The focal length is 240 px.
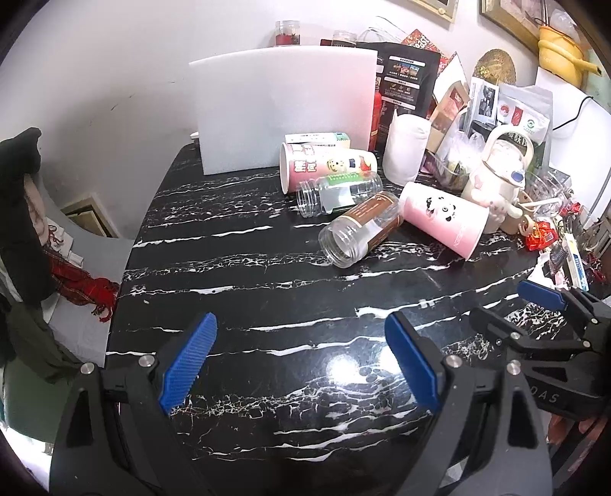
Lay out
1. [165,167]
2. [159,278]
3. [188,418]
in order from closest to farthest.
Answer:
[188,418] → [159,278] → [165,167]

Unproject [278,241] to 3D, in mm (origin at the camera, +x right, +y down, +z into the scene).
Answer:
(-32, -4, 336)

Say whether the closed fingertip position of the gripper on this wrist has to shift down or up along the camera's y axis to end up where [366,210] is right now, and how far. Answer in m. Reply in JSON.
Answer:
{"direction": "up", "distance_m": 0.078}

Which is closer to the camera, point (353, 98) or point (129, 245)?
point (353, 98)

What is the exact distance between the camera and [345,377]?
21.2 cm

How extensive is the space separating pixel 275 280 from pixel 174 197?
0.948ft

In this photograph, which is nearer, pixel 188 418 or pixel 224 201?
pixel 188 418

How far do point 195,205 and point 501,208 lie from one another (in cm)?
52.5

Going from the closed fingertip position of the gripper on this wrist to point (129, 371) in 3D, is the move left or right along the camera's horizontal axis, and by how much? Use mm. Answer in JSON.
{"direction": "left", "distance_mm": 65}

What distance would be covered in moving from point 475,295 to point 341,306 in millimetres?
205

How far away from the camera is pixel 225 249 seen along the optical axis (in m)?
0.325

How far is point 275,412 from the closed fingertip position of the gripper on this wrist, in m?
0.145

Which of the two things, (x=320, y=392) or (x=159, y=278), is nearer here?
(x=320, y=392)

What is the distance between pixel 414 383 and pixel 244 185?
0.421 metres

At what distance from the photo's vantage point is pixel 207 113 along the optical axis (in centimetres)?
37.8

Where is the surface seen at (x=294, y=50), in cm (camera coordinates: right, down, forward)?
(-1.2, -33.7, 30.4)

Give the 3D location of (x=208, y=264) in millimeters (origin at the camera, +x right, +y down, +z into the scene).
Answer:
(-129, 28, 308)

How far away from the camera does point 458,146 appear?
349 mm

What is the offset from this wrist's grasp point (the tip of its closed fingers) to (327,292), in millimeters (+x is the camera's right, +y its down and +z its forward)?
(32, 24, 150)

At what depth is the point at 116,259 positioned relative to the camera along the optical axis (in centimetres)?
65.3

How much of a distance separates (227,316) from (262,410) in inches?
4.64

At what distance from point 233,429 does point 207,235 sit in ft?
0.897

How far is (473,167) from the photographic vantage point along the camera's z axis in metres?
0.312

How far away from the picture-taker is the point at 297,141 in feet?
1.299

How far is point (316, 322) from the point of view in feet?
0.837

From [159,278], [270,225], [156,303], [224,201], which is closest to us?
[156,303]

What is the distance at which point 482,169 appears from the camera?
0.932 feet
